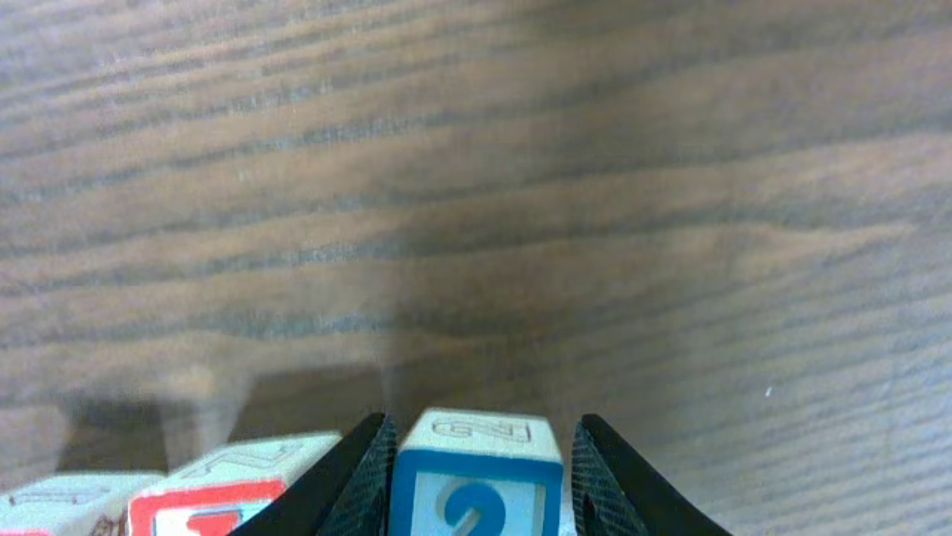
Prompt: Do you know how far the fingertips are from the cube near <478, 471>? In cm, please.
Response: 1.5 cm

